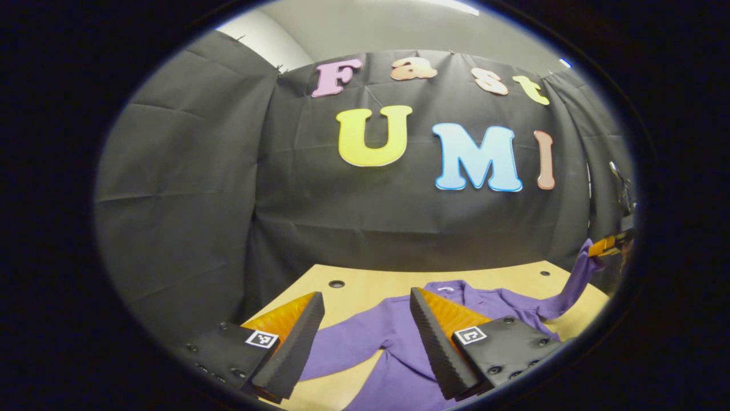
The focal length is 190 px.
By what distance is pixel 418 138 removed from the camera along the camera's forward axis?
2.332 ft

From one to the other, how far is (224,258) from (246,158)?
0.649 m

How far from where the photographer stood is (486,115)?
0.602m

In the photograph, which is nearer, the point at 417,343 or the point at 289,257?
the point at 417,343

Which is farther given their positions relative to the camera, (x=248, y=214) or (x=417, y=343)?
(x=248, y=214)

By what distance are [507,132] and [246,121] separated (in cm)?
139.7

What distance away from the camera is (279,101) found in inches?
34.43

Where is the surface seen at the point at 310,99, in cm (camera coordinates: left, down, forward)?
(30.9, -72.1, 83.2)

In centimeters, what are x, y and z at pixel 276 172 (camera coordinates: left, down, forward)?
(48.0, -23.4, 89.2)

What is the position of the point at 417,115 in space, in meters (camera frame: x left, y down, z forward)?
(-0.247, -0.496, 0.715)

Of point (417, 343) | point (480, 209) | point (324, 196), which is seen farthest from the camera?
point (324, 196)

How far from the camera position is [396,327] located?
344mm

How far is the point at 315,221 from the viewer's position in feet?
2.754

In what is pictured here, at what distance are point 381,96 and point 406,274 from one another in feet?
3.122

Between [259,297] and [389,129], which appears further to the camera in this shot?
[259,297]

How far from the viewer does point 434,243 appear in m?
0.717

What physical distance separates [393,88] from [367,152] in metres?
0.438

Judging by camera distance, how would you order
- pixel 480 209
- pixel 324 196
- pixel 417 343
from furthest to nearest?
pixel 324 196 → pixel 480 209 → pixel 417 343

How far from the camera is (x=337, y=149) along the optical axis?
804 millimetres

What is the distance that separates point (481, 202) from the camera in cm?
64.6

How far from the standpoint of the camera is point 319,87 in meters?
0.825

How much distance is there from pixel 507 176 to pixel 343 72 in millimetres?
1098

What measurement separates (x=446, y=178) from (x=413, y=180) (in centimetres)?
13.7
